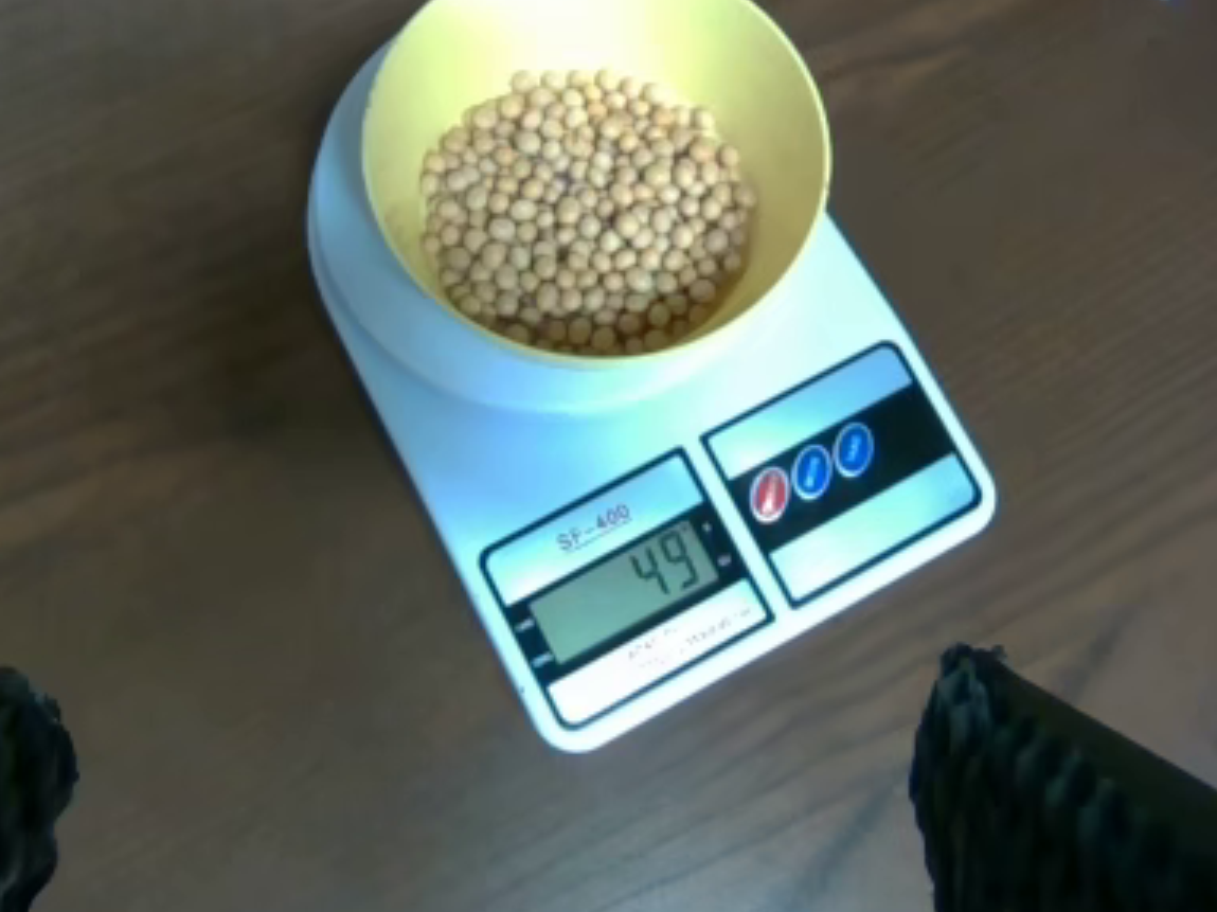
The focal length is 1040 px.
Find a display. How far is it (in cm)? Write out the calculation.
Position in the image: (659, 570)
Opposite edges: (544, 632), (705, 547)
Size in the image = √((705 - 544)² + (632 - 547)²) = 182 px
Real size ≈ 5.1 cm
Distance = focal length · real size / size in the image = 1040 · 5.1 / 182 = 29.1 cm
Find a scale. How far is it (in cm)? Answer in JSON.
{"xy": [672, 506], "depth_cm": 29.6}
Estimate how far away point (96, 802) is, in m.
0.291
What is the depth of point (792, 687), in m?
0.300
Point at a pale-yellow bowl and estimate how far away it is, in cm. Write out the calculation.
Position in the image: (573, 7)
Opposite edges: (363, 157), (827, 157)
Size in the image = 827 - 363 = 464 px
Real size ≈ 11.9 cm
Distance = focal length · real size / size in the image = 1040 · 11.9 / 464 = 26.7 cm
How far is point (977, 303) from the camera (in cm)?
33.7
